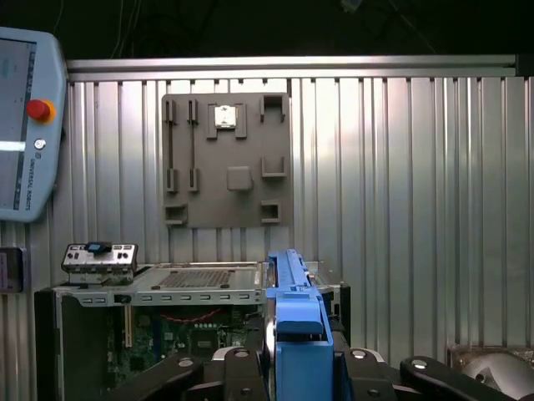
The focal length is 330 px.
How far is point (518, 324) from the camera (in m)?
0.553
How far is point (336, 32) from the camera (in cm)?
136.6
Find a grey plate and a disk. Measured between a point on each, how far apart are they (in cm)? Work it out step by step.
Grey plate: at (228, 159), depth ≈ 53.5 cm
Disk: at (297, 322), depth ≈ 12.0 cm
Offset in the image plane ≈ 13.8 cm
Depth offset = 53.5 − 12.0 = 41.5 cm
Total distance = √(offset in the image plane² + depth offset²) = √(13.8² + 41.5²) = 43.7 cm
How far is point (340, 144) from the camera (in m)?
0.545
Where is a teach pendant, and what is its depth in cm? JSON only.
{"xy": [25, 124], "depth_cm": 50.5}
